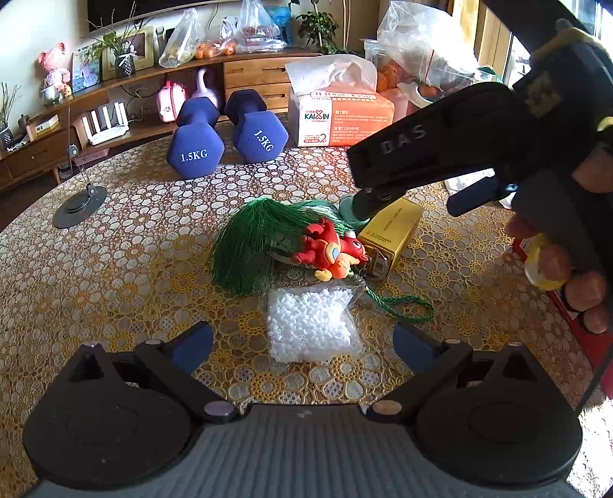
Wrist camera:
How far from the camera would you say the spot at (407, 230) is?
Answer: 8.1 inches.
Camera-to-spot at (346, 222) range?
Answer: 8.2 inches.
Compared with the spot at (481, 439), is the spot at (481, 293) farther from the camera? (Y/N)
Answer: Y.
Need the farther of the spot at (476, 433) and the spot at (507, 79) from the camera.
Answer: The spot at (507, 79).
